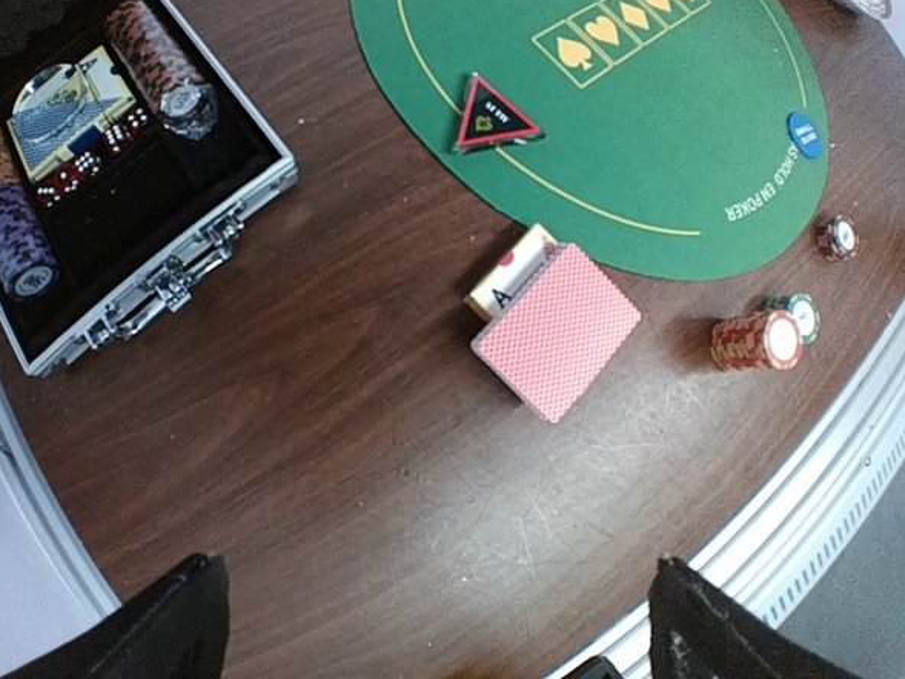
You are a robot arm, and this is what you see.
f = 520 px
Looking at the wrist feed, should the fingers be moved up or down to point at the case at (162, 217)? Reply in plain English.
=> Going by the hand-eye camera, the hand must shift toward the case at (162, 217) up.
Need depth of the case at (162, 217) from the camera. Reply in plain English.
=> The image puts the case at (162, 217) at a depth of 28.7 centimeters.
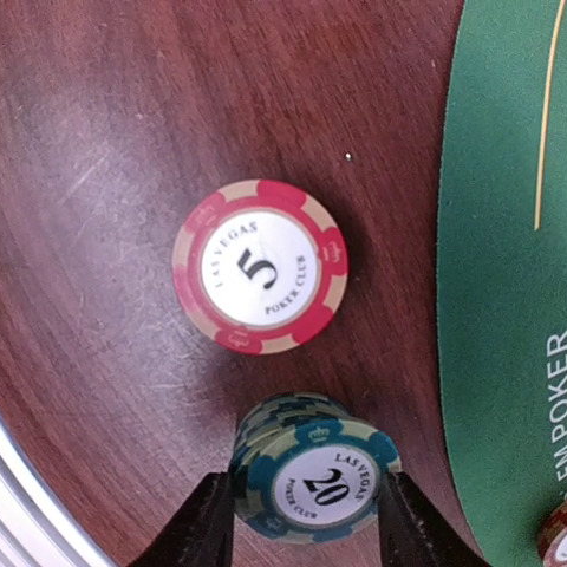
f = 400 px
Looking at the wrist feed, should the fingers be moved up or down to point at the red-white chip at (260, 259)? Reply in plain English.
=> Going by the hand-eye camera, the hand must shift toward the red-white chip at (260, 259) up.
Need depth of the red-white chip at (260, 259) from the camera. Reply in plain English.
=> The image puts the red-white chip at (260, 259) at a depth of 8.8 centimeters.
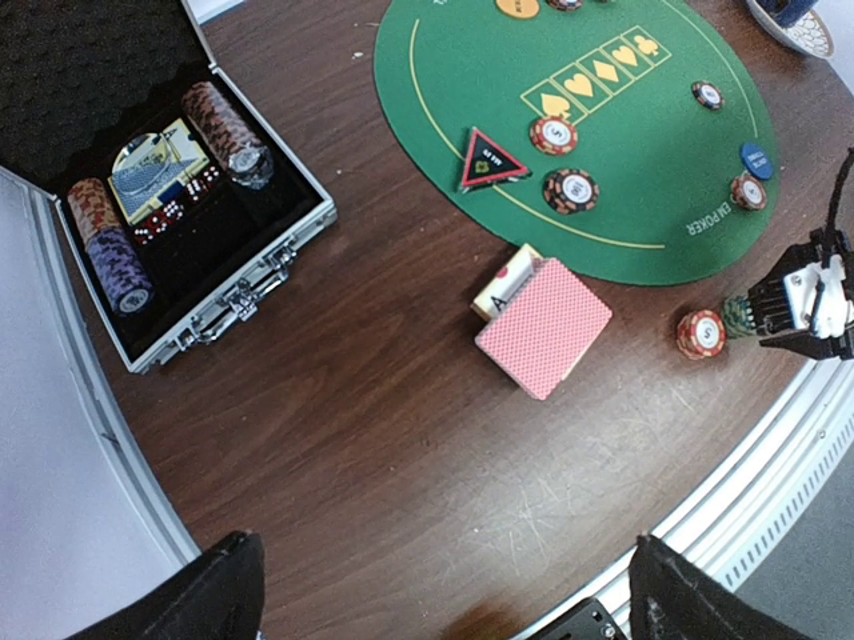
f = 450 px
Looking at the wrist feed, should the fingers be moved up or down to point at the case at (96, 74)? Reply in plain English.
=> Going by the hand-eye camera, the hand must shift toward the case at (96, 74) up.
Need depth of the case at (96, 74) from the camera. Reply in plain English.
=> The image puts the case at (96, 74) at a depth of 24.7 centimeters.
